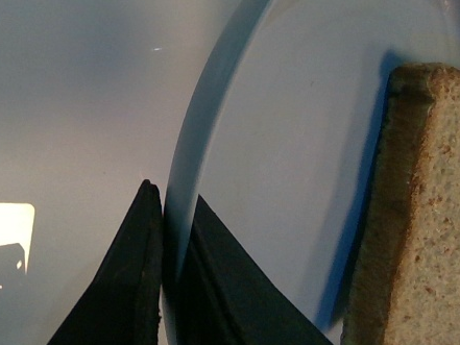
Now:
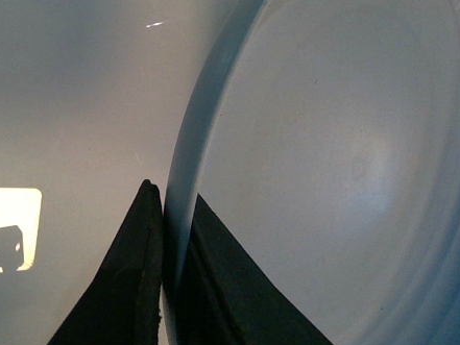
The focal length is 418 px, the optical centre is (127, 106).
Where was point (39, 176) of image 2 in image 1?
[32, 194]
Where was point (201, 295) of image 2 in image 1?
on the gripper
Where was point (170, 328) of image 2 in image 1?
on the gripper
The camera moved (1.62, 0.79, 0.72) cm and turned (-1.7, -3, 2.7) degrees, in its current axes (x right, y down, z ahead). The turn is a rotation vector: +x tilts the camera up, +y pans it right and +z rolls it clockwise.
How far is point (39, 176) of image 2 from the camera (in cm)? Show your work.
Same point in image 1: (32, 194)
Lens distortion: small
With the camera's turn undone = (32, 194) rotated by (1.7, 3, -2.7) degrees = (59, 184)
Parallax in x = 59 - 39 = 20 px
Pixels from centre = 59 - 127 = -68 px
Depth = (focal length · move right - pixels from centre · move ahead) / parallax = (418 · 1.62 - (-68) · 0.72) / 20 = (677.16 - (-48.96)) / 20 = 726.12 / 20 = 36.3 cm
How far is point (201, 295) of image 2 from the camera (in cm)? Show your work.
Same point in image 1: it moves with the camera, so can't triangulate
Depth by eye ≈ 6.9 cm
